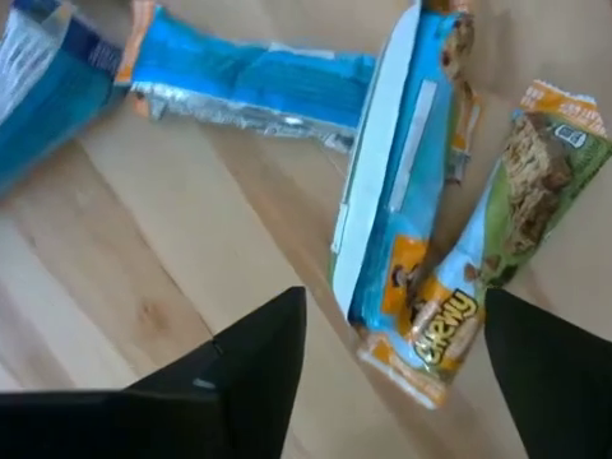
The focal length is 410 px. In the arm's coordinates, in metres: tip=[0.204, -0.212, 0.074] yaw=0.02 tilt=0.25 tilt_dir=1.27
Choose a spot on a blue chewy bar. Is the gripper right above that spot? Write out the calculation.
Blue chewy bar: pixel (400, 255)
Where the gripper would land: (375, 270)
Offset right in the image ≈ 0.009 m
Offset up in the image ≈ 0.006 m
Image right, in the arm's axes = (cos(yaw), sin(yaw)) = (cos(0.02), sin(0.02)) = (1.000, 0.020)
Image up, in the arm's axes = (-sin(yaw), cos(yaw)) = (-0.020, 1.000)
Move = offset right × image right + offset up × image up = 0.009 × (1.000, 0.020) + 0.006 × (-0.020, 1.000) = (0.009, 0.006) m
Goal = tip + move = (0.204, -0.212) + (0.009, 0.006) = (0.213, -0.206) m
Distance to move = √(0.009² + 0.006²) = 0.011 m
Lined up (within 0.02 m)? 0.011 < 0.02, so yes
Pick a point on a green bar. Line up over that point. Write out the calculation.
Green bar: pixel (539, 191)
Where the gripper would land: (375, 270)
Offset right in the image ≈ 0.062 m
Offset up in the image ≈ 0.029 m
Image right, in the arm's axes = (cos(yaw), sin(yaw)) = (cos(0.02), sin(0.02)) = (1.000, 0.020)
Image up, in the arm's axes = (-sin(yaw), cos(yaw)) = (-0.020, 1.000)
Move = offset right × image right + offset up × image up = 0.062 × (1.000, 0.020) + 0.029 × (-0.020, 1.000) = (0.061, 0.030) m
Goal = tip + move = (0.204, -0.212) + (0.061, 0.030) = (0.265, -0.182) m
Distance to move = √(0.061² + 0.030²) = 0.068 m
Lined up before the move (within 0.02 m)? 0.068 ≥ 0.02, so no
